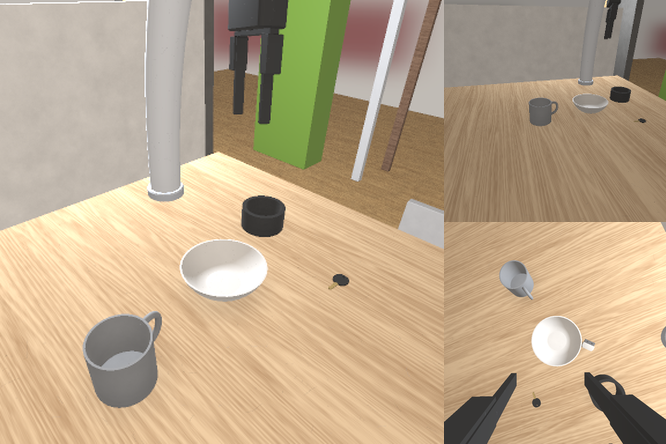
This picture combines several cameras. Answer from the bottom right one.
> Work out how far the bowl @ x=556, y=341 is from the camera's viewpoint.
44.0 cm, roughly.
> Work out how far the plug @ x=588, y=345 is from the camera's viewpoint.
42.5 cm, roughly.
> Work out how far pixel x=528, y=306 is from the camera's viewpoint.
45.5 cm, roughly.
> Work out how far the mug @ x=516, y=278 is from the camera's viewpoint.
45.9 cm, roughly.
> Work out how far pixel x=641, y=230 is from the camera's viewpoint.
43.8 cm, roughly.
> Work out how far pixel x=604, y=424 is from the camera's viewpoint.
42.3 cm, roughly.
